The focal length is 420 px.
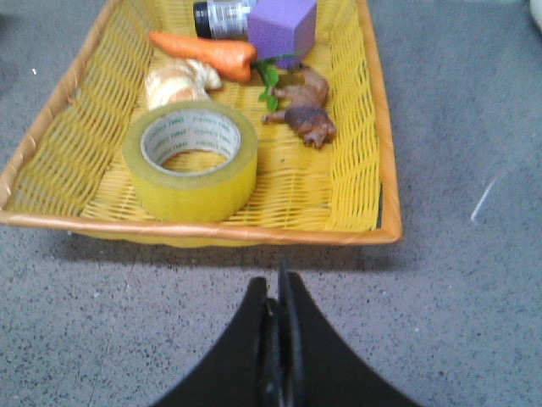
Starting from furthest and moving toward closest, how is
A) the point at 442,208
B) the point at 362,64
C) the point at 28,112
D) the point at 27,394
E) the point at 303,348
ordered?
the point at 28,112, the point at 362,64, the point at 442,208, the point at 27,394, the point at 303,348

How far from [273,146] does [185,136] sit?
89 millimetres

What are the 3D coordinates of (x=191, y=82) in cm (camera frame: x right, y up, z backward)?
(-7.6, 11.0, -41.5)

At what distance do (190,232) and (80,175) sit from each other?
13.9 centimetres

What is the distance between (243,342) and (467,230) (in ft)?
1.12

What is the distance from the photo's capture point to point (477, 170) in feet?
1.38

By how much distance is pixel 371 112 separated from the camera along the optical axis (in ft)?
1.24

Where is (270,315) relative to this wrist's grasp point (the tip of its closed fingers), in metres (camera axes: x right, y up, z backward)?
(-0.002, 0.005, 0.024)

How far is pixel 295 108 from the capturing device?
0.41m

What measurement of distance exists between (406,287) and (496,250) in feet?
0.30

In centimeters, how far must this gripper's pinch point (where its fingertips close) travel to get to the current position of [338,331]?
20.9

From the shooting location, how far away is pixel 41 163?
328 mm

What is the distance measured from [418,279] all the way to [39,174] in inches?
12.16

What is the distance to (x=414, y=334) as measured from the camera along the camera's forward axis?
0.31 meters

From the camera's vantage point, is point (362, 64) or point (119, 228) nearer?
point (119, 228)

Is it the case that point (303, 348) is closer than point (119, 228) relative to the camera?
Yes

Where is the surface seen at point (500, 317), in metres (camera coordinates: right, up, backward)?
(0.175, -0.093, -0.318)

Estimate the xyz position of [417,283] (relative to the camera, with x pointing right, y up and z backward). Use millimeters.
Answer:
(119, -72, -334)

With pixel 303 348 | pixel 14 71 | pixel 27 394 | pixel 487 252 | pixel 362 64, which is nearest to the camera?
pixel 303 348

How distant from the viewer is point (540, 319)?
0.32 m

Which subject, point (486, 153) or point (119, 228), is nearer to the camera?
point (119, 228)

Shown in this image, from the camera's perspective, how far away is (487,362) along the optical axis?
29.6 centimetres

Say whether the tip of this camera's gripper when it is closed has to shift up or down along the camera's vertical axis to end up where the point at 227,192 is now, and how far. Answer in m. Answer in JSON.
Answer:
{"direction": "up", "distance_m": 0.033}

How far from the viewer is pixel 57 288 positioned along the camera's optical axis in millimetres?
323

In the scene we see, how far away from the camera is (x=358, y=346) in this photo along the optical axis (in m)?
0.30

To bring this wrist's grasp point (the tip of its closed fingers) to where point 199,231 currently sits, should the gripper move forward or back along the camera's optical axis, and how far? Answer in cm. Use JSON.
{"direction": "forward", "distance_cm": 16.5}

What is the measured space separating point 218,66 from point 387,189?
0.25m
